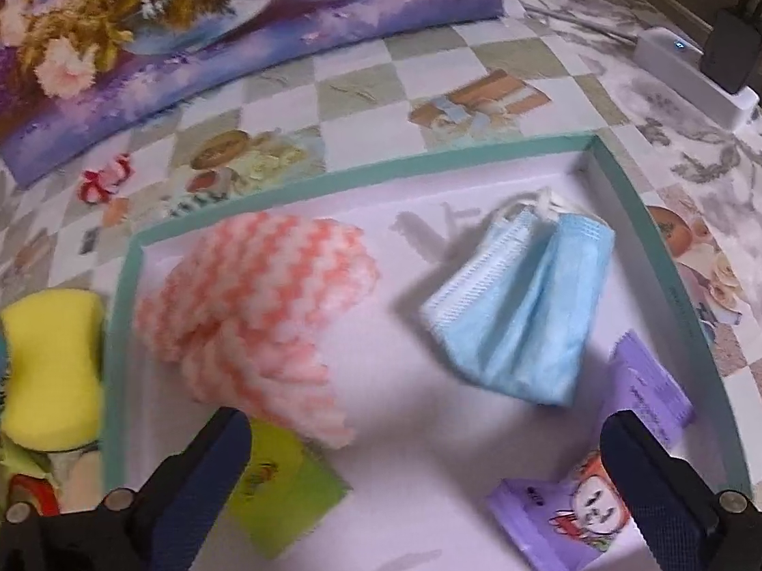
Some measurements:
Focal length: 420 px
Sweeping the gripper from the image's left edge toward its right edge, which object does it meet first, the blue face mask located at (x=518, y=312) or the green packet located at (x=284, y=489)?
The green packet
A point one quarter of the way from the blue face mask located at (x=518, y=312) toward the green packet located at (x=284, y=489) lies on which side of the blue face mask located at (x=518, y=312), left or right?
Left
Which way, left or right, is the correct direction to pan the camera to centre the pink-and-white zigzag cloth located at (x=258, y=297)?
Left
